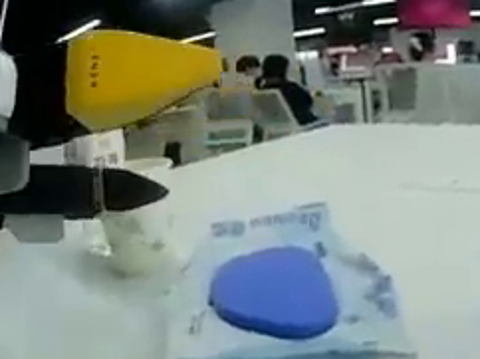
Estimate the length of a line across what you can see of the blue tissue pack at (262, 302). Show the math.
Real size ≈ 13.1 cm
Endpoints: (166, 314), (393, 287)
Size in the image = √((393 − 166)² + (314 − 287)²) = 229 px
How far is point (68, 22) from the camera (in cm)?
446.8
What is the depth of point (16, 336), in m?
0.233
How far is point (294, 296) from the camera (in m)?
0.231
